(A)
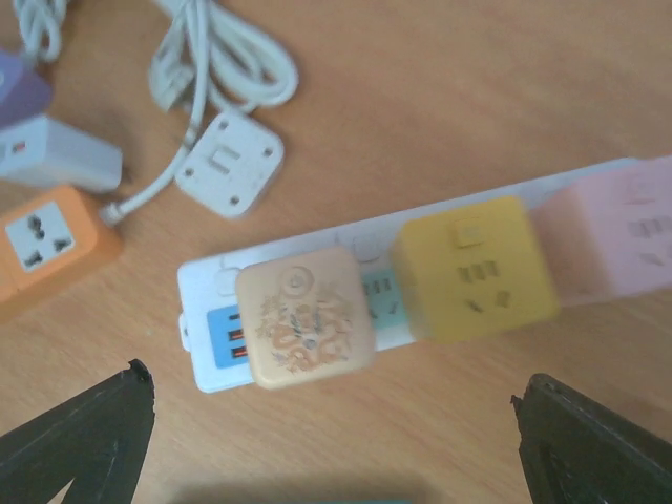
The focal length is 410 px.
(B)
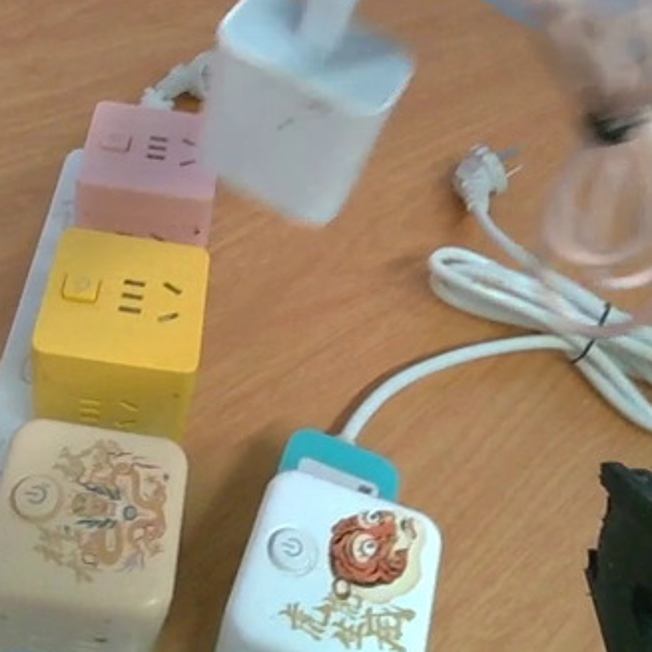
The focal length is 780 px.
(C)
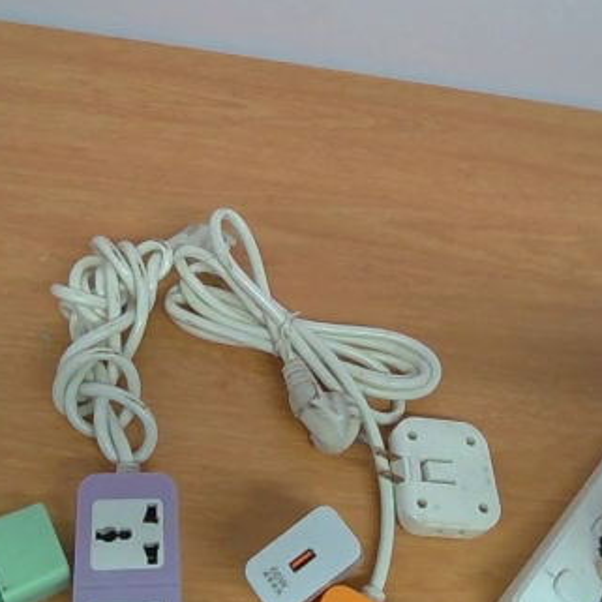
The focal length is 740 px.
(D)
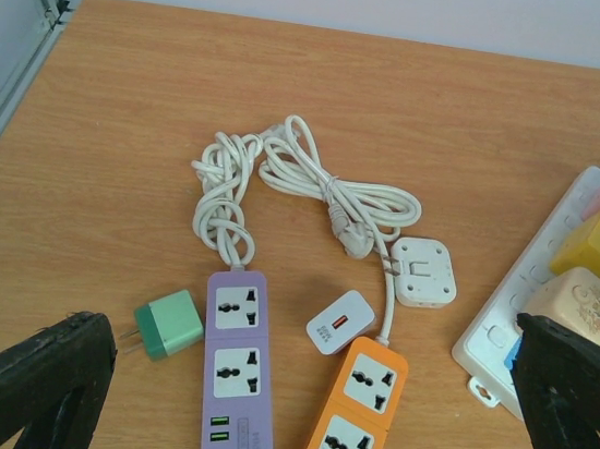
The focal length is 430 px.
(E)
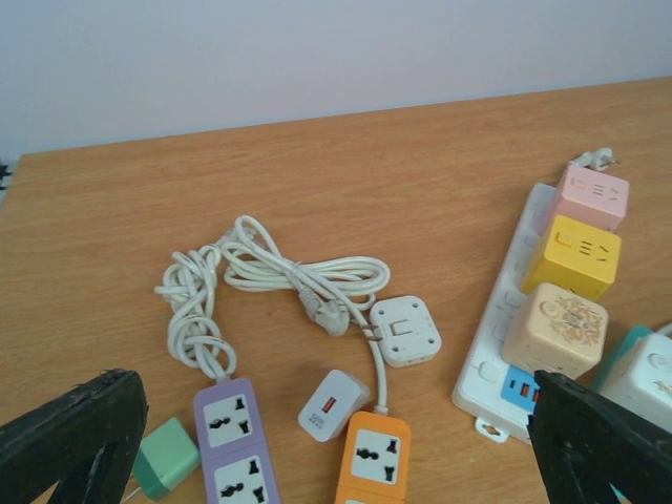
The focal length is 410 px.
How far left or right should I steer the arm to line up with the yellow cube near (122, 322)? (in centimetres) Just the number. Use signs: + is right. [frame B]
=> -4.4
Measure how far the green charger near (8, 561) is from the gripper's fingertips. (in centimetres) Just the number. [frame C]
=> 27.4
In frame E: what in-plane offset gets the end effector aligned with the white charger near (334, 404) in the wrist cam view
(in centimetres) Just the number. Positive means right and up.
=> [-0.2, -16.7]
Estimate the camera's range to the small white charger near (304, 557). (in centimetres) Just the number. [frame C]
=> 32.7
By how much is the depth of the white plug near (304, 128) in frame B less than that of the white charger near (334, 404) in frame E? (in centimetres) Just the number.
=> 11.7
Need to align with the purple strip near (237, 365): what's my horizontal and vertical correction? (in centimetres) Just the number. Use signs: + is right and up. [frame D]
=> [-5.6, -18.7]
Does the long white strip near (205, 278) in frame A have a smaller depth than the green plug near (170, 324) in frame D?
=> Yes
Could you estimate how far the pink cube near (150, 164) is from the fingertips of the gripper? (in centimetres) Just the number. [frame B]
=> 25.5
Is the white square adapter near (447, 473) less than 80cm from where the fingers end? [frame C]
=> Yes
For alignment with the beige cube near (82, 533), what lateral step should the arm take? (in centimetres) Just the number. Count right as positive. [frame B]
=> -4.7
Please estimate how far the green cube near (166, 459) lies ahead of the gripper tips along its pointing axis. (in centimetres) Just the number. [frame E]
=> 13.5
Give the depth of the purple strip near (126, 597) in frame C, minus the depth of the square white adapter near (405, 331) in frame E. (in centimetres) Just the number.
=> -5.8
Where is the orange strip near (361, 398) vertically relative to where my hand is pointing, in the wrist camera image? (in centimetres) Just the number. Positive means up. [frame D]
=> -20.8
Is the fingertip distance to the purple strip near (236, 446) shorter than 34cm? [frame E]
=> Yes
